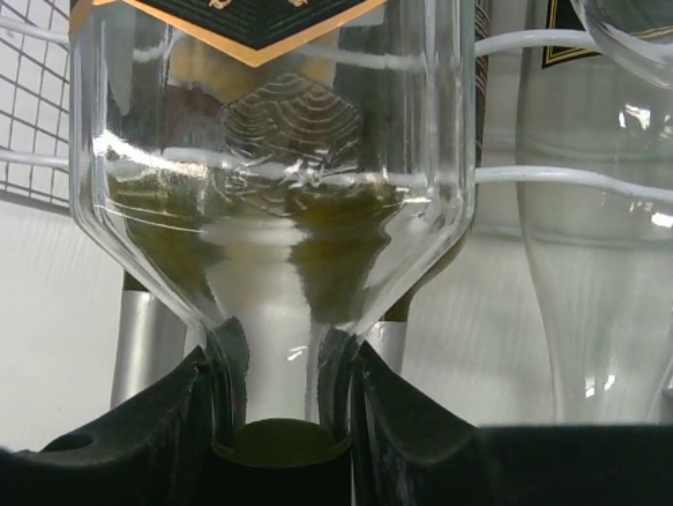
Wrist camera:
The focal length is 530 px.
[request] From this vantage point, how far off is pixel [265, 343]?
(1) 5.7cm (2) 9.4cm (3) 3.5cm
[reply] (2) 9.4cm
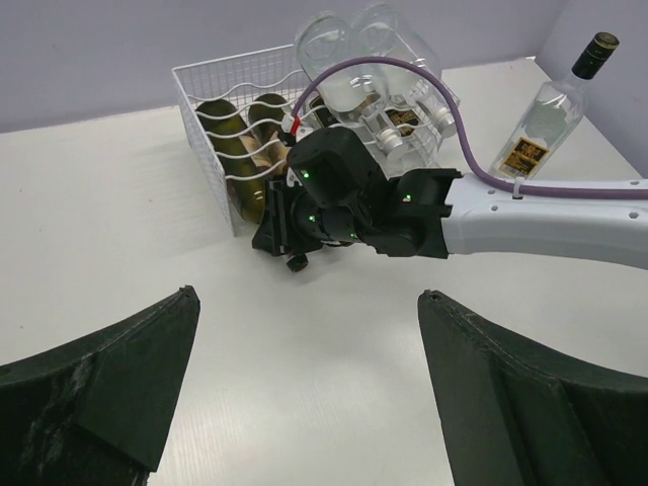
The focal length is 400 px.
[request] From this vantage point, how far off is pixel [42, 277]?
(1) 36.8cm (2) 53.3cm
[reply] (2) 53.3cm
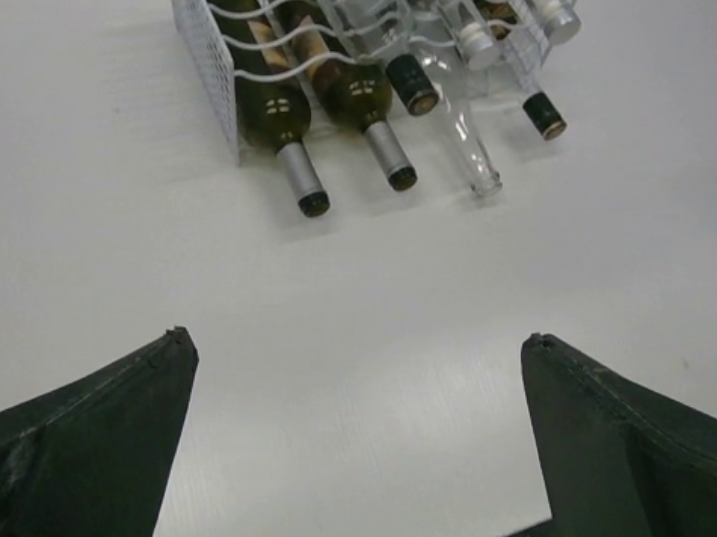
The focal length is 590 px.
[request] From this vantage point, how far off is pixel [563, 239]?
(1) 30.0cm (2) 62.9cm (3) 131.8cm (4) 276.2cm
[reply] (2) 62.9cm
